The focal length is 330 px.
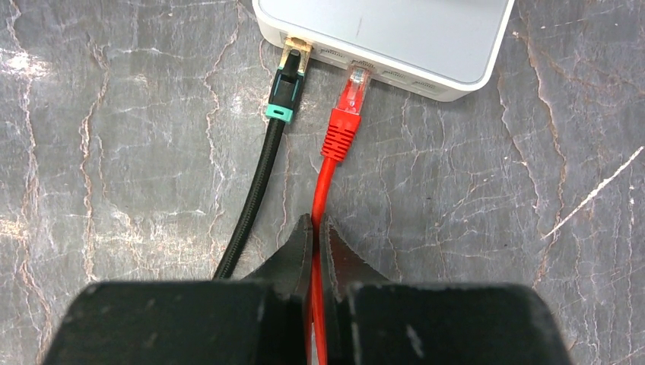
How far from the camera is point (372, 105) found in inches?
6.18

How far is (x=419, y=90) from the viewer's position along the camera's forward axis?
0.496ft

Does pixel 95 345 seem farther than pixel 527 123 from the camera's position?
No

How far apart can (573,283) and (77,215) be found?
0.805 ft

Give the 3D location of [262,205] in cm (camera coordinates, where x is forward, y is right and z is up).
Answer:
(15.6, -2.8, -1.0)

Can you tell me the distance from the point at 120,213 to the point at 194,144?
4.7 cm

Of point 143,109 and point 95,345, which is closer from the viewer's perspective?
point 95,345

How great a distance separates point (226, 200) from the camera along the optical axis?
155 millimetres

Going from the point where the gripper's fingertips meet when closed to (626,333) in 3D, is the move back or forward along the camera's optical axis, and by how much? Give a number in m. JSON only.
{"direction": "forward", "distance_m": 0.019}

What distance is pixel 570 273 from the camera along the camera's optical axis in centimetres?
16.6

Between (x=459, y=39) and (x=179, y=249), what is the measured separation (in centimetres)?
15.5

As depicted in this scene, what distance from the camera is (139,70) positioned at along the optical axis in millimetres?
151

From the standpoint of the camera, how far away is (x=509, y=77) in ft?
0.525

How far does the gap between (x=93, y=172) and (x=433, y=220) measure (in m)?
0.163

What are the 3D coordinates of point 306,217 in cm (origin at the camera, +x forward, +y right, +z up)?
(13.8, -0.6, -1.4)

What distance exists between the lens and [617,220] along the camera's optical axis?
16.6 cm

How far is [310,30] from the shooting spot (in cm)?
13.2

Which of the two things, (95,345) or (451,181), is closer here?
(95,345)

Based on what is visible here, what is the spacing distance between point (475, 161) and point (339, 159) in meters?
0.069

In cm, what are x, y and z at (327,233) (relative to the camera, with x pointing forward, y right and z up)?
(11.6, 0.2, -1.8)

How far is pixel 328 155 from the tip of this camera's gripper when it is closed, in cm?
3.0

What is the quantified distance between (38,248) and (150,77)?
9.5 centimetres

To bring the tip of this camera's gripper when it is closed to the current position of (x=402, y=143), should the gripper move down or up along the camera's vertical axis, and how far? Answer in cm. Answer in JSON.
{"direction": "up", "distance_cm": 3.7}

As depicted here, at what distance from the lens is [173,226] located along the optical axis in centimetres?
15.4

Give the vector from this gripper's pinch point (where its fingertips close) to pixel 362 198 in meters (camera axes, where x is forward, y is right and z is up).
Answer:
(0.009, 0.021, 0.010)
